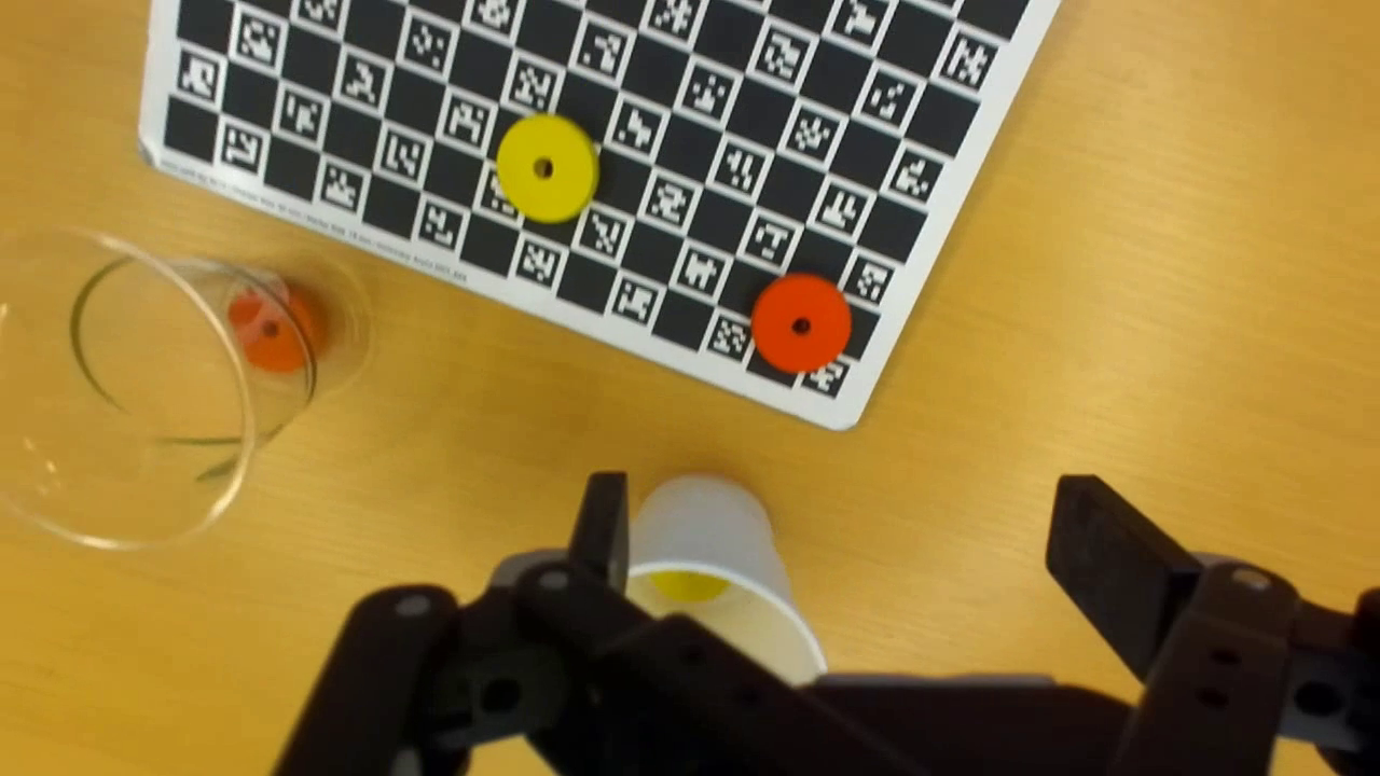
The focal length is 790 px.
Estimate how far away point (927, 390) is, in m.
0.320
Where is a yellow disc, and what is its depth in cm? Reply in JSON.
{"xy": [548, 163], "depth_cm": 29.3}
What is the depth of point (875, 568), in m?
0.343
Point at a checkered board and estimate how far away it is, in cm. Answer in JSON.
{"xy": [788, 116], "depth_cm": 28.1}
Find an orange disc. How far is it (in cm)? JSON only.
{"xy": [802, 316], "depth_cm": 29.4}
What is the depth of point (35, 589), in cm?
37.3
